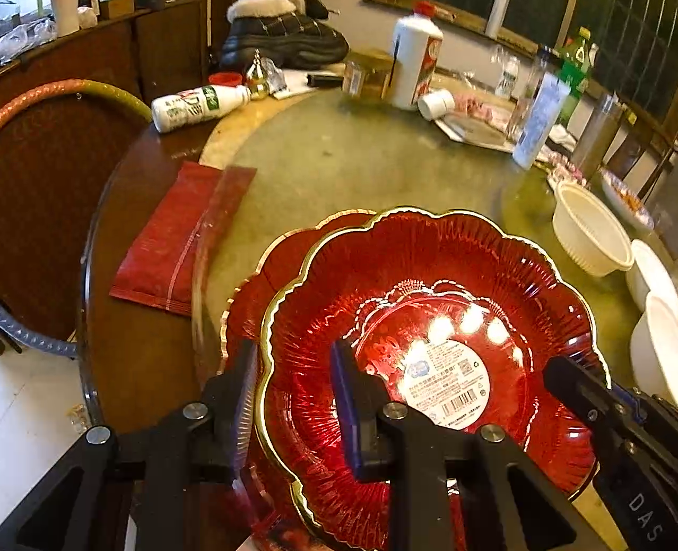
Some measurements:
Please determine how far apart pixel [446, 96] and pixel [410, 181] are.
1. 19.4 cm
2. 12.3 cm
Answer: 1
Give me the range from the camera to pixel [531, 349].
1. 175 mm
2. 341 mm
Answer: 1
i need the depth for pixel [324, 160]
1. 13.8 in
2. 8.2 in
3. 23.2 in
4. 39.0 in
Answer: 1
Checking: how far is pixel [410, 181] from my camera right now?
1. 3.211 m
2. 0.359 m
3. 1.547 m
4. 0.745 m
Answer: 2
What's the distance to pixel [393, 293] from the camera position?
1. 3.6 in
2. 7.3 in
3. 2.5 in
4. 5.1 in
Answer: 2
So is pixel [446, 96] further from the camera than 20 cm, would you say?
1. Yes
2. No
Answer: 1
